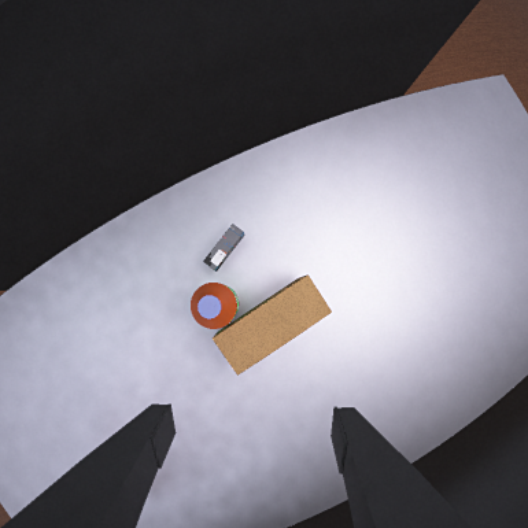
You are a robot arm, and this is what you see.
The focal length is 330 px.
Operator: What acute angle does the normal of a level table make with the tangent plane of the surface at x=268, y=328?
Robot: 90°
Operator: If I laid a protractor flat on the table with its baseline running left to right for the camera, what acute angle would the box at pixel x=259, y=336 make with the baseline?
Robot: 33°
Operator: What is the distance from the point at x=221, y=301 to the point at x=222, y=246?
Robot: 5 inches
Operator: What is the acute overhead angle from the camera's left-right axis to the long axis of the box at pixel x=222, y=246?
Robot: 53°
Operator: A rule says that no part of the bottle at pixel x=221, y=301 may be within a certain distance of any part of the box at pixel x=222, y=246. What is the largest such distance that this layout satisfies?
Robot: 1 inch
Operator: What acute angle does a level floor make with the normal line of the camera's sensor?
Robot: 84°
